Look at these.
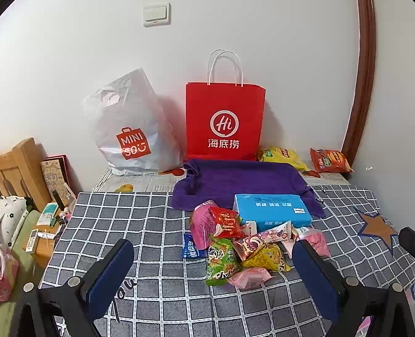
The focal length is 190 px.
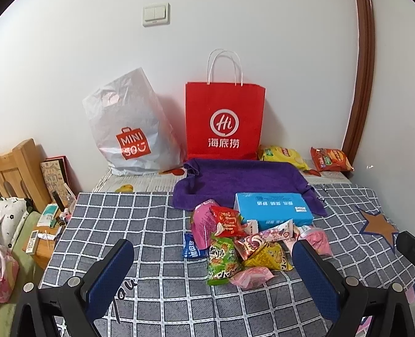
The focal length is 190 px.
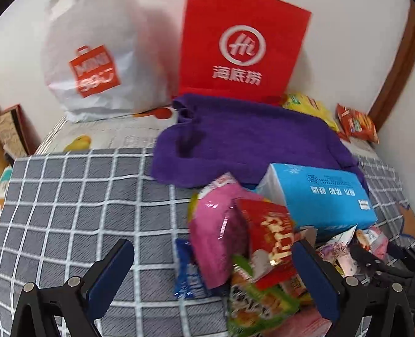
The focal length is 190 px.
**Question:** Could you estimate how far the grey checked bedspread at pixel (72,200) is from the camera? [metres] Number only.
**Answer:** 0.200

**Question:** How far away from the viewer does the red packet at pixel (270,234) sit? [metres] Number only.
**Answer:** 0.125

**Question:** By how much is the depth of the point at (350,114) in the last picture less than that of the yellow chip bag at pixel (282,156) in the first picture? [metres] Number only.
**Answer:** 0.175

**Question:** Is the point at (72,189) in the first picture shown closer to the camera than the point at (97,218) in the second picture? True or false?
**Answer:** False

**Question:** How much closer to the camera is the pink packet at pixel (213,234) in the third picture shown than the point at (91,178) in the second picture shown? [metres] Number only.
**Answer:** 0.588

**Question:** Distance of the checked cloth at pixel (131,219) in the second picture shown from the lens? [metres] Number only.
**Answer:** 0.394

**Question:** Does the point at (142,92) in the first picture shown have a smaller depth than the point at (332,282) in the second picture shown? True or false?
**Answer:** False

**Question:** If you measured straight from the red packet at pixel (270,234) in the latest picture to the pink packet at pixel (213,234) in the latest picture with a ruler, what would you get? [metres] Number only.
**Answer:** 0.052

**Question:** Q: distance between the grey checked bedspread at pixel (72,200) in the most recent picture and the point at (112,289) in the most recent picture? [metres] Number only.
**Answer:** 0.186

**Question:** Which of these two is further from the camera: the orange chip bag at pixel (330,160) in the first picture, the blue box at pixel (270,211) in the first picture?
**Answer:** orange chip bag

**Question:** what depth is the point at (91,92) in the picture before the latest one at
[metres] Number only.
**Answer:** 0.561

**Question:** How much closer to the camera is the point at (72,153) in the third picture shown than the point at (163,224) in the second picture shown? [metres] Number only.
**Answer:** 0.146

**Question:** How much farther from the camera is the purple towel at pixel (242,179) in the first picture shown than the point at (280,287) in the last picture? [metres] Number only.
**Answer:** 0.446

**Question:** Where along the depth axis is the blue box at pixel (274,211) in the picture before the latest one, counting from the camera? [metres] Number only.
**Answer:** 0.343

